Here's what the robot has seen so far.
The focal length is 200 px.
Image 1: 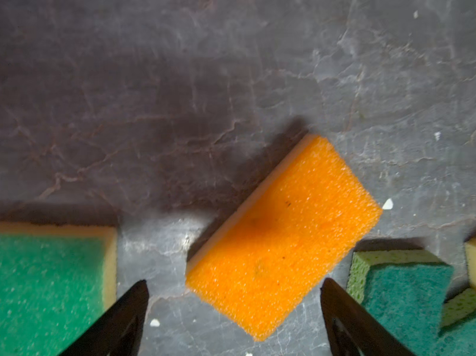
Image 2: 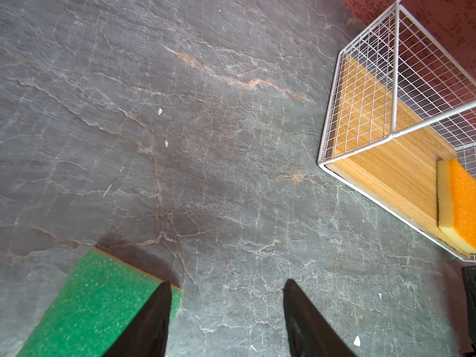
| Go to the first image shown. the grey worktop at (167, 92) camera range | 11.5 cm |
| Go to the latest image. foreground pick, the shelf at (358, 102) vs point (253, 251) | Point (253, 251) |
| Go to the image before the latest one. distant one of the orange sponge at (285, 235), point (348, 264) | Point (348, 264) |
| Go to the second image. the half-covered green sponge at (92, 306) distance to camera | 11.3 cm |
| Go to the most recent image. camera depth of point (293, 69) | 27.0 cm |
